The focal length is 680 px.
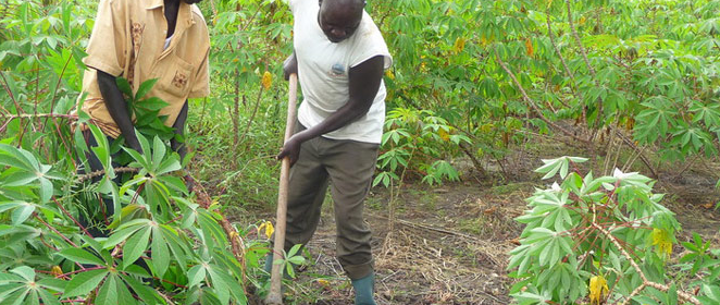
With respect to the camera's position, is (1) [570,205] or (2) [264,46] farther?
(2) [264,46]

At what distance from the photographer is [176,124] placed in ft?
8.54

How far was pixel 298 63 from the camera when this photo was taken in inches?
114

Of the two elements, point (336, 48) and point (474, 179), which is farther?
point (474, 179)

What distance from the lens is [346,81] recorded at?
2.73 meters

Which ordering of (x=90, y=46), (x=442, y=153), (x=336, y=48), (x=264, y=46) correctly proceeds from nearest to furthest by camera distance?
(x=90, y=46), (x=336, y=48), (x=264, y=46), (x=442, y=153)

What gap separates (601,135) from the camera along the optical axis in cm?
525

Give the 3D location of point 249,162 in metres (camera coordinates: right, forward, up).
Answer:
(-0.76, 4.63, -0.07)

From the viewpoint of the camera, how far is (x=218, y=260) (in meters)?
1.68

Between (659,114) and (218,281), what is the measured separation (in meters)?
3.36

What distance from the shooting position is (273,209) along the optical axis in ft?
14.6

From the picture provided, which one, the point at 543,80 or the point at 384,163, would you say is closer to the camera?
the point at 384,163

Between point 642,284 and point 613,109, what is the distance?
2409 millimetres

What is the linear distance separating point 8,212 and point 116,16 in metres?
0.91

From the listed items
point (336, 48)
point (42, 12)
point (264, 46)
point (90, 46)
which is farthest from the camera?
point (264, 46)

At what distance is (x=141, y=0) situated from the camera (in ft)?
7.55

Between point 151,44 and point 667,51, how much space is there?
9.87 ft

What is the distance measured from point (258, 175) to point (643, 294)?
2967 mm

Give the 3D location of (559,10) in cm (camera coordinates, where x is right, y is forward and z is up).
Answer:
(153, 525, 109)

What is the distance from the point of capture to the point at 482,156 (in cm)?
536

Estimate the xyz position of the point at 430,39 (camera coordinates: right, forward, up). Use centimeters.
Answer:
(50, 483, 80)

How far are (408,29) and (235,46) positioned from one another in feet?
3.66

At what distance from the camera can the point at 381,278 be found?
358 centimetres
